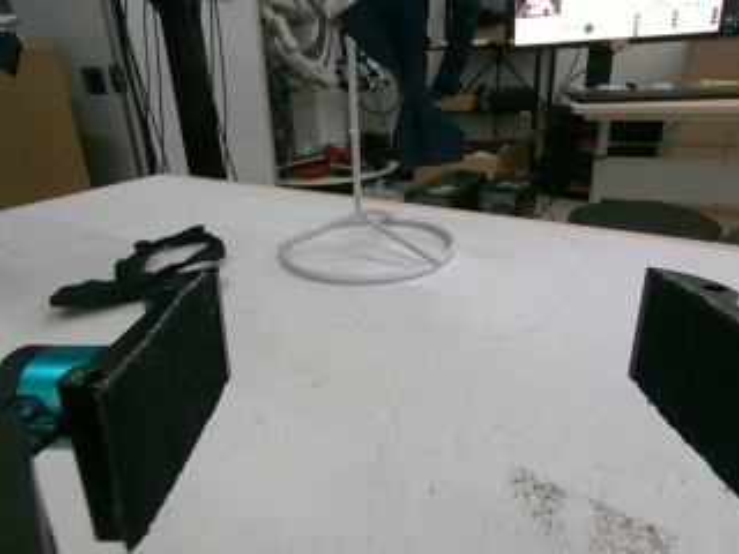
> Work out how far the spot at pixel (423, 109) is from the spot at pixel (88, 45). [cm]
228.8 centimetres
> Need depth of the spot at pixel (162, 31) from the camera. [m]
1.385 metres
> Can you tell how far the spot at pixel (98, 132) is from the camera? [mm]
2252 millimetres
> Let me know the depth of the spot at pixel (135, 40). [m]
1.528 metres
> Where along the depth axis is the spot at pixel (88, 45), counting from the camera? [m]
2.076 metres
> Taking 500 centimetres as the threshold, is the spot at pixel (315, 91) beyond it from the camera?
No
